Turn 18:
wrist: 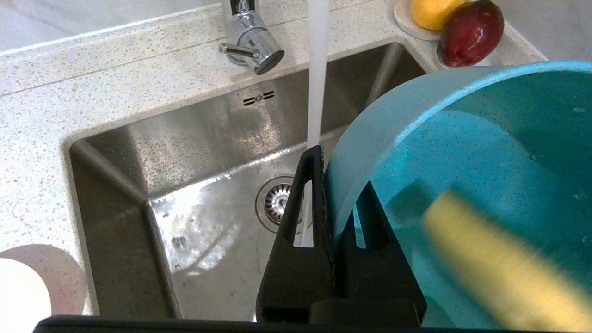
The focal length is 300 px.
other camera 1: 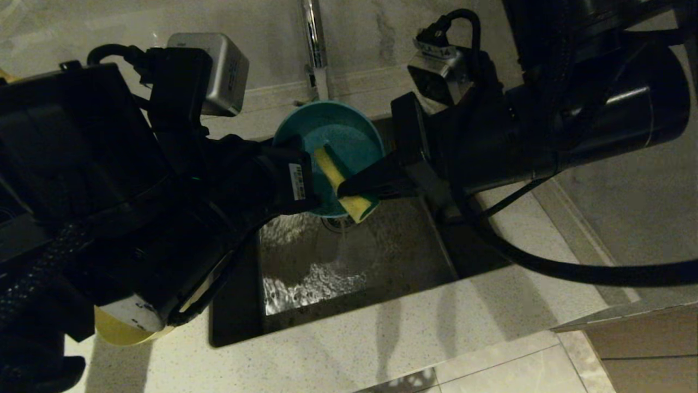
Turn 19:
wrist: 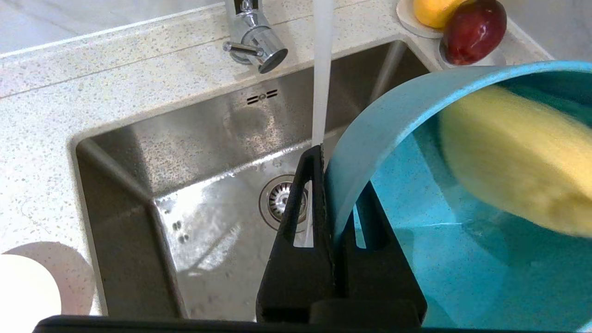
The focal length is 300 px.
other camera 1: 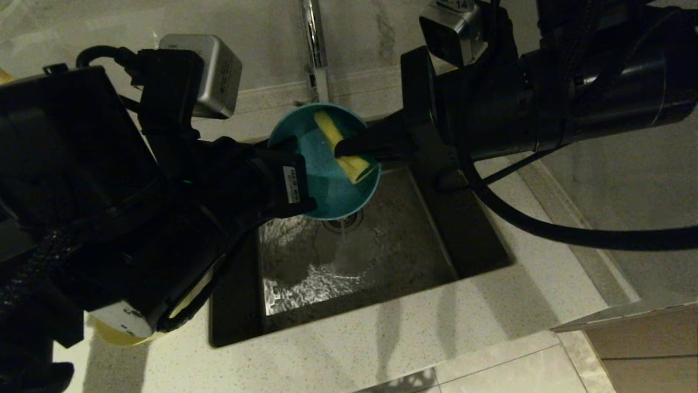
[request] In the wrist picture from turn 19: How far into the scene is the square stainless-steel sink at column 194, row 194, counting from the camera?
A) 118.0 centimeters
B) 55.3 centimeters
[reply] B) 55.3 centimeters
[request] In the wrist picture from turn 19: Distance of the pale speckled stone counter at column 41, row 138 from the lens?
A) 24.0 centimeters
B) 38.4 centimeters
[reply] B) 38.4 centimeters
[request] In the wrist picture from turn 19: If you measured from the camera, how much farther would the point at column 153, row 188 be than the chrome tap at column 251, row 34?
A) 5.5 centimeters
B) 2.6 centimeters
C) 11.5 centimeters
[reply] C) 11.5 centimeters
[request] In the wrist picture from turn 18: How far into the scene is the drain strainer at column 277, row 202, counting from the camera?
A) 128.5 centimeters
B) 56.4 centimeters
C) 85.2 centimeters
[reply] B) 56.4 centimeters
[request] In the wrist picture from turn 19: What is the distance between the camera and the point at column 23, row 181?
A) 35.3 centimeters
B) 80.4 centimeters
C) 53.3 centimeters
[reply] A) 35.3 centimeters
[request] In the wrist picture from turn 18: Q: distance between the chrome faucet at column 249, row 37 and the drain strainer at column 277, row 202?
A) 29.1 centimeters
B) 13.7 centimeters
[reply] A) 29.1 centimeters
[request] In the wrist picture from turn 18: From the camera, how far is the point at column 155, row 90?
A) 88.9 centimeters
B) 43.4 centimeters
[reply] B) 43.4 centimeters
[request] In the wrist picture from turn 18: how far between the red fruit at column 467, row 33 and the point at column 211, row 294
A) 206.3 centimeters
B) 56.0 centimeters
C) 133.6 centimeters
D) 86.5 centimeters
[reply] B) 56.0 centimeters
